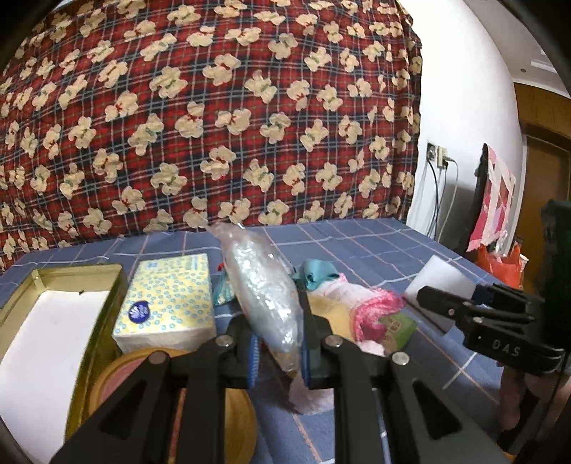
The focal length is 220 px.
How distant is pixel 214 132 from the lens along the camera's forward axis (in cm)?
38.5

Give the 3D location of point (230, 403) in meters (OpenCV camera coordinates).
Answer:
(-0.028, 0.092, 0.099)

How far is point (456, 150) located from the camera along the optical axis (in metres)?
0.67

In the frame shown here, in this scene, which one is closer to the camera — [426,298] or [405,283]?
[426,298]

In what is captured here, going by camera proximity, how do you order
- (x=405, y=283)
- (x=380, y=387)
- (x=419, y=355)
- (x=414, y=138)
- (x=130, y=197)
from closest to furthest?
(x=380, y=387) → (x=419, y=355) → (x=405, y=283) → (x=130, y=197) → (x=414, y=138)

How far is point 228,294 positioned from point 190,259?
0.06 m

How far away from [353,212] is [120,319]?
601 millimetres

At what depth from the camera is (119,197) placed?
35.8cm

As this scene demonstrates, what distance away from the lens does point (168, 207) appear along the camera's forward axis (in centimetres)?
41.8

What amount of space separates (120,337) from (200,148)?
373 millimetres

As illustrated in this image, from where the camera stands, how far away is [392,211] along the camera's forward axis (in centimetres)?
64.0

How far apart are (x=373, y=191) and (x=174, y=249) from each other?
21.63 inches

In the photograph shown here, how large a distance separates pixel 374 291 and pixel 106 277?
31.1 centimetres

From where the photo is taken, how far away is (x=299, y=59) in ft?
1.22

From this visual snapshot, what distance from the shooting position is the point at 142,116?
305 mm

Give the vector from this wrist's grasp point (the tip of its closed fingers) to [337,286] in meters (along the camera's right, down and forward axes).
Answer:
(0.054, 0.005, 0.066)

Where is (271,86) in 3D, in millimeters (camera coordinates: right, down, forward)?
(-17, -341, 382)

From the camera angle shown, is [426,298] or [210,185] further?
[210,185]

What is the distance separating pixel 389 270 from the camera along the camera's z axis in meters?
0.35

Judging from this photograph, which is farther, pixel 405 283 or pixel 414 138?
pixel 414 138

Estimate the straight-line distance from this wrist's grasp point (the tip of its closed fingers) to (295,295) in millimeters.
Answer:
33

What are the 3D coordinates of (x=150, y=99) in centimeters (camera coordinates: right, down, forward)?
(-24.7, -27.8, 29.6)

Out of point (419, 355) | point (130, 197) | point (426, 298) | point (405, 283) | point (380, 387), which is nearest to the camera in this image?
point (380, 387)

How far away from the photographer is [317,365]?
69 millimetres

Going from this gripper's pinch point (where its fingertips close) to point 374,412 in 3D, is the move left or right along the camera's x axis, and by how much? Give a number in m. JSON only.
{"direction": "right", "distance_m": 0.026}

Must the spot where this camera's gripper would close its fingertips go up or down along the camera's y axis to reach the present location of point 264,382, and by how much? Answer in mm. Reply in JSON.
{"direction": "down", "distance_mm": 84}

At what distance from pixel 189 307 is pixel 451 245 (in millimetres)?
1144
